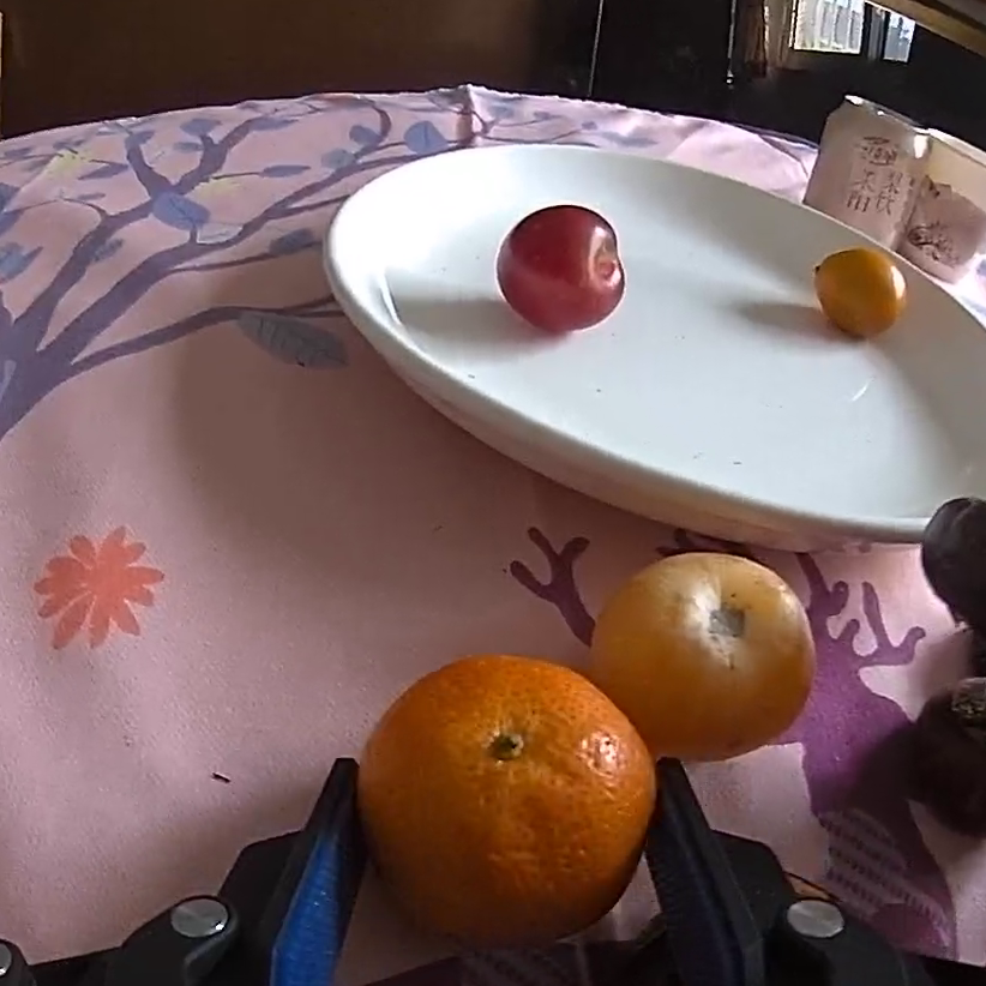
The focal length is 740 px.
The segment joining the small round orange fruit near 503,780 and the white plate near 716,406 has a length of 15.9 centimeters.
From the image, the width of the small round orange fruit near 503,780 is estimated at 4.3 centimeters.
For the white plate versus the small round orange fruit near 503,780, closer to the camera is the small round orange fruit.
